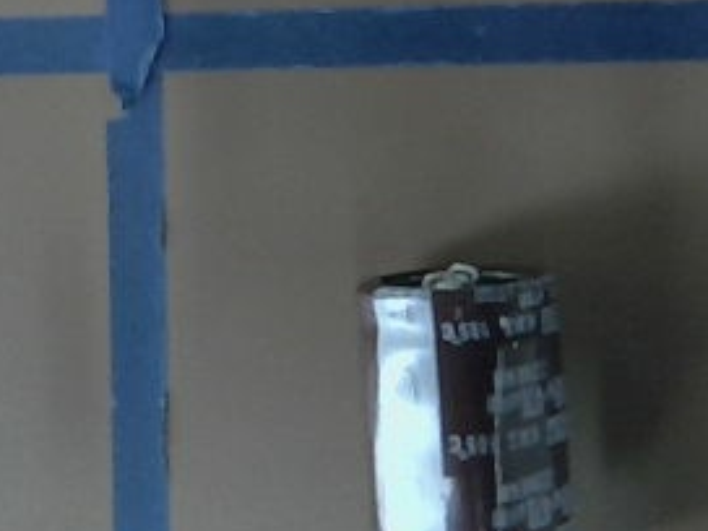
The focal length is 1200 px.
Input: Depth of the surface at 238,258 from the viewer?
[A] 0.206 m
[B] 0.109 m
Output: [A]
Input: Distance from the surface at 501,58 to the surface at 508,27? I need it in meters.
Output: 0.005 m
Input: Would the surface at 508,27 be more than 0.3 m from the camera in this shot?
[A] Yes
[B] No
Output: [B]
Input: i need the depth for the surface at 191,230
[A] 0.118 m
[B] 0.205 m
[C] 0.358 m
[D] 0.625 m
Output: [B]
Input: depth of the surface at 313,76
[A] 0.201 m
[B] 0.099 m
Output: [A]
